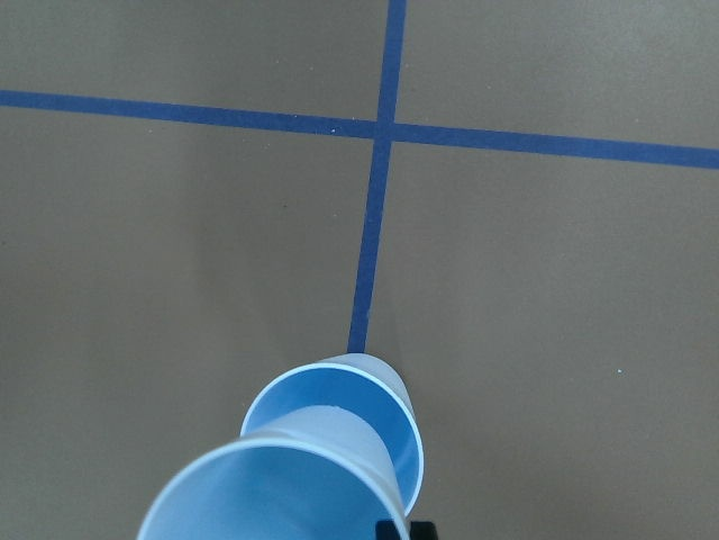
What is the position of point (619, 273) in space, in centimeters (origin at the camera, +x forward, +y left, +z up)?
(27.1, -13.6, -0.3)

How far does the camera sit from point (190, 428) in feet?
1.016

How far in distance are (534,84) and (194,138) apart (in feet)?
0.637

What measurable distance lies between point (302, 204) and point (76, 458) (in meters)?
0.213

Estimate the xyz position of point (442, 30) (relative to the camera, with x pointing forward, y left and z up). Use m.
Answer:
(0.284, -0.045, 0.130)

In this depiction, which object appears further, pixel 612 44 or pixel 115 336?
pixel 115 336

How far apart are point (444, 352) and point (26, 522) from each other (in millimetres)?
287

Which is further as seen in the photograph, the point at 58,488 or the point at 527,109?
the point at 58,488

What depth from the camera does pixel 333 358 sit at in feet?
0.948

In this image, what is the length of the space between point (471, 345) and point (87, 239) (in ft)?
0.784

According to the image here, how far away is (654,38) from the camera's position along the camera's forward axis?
0.875ft

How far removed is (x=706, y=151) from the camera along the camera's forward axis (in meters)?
0.264

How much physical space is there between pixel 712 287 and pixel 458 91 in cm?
16.6

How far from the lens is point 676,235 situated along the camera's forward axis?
0.267m

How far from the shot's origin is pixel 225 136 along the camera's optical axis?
30.3 centimetres

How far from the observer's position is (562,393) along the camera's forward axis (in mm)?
276

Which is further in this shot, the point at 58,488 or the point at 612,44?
the point at 58,488

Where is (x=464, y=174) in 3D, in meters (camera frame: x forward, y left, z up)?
(0.283, -0.057, 0.051)

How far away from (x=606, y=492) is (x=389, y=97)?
243 millimetres

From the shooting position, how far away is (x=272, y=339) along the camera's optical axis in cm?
30.1

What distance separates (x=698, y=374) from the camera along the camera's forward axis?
26.6 cm
